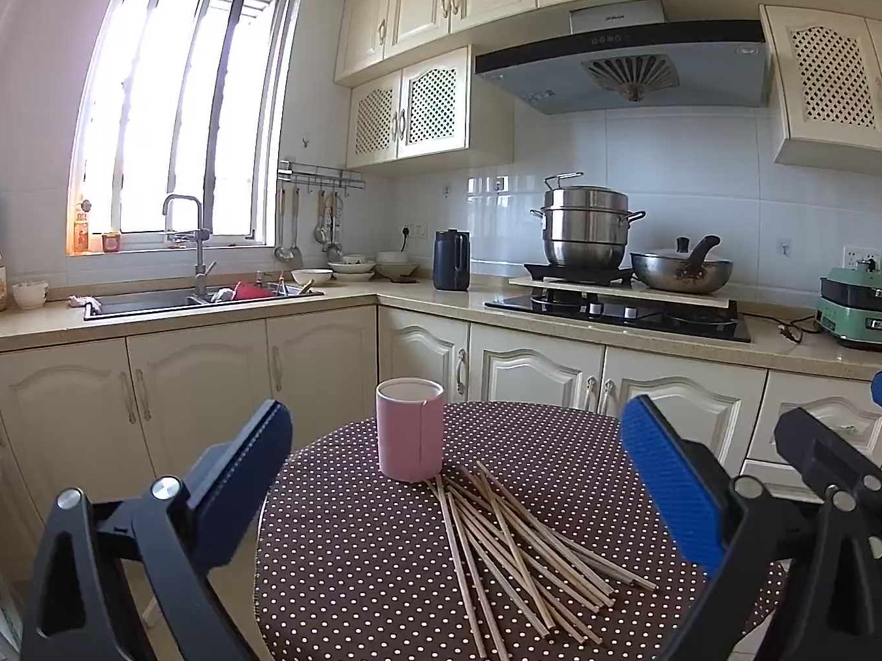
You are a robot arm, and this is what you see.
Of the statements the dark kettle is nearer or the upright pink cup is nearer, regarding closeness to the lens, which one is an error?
The dark kettle is nearer.
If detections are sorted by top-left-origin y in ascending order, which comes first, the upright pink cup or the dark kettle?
The dark kettle.
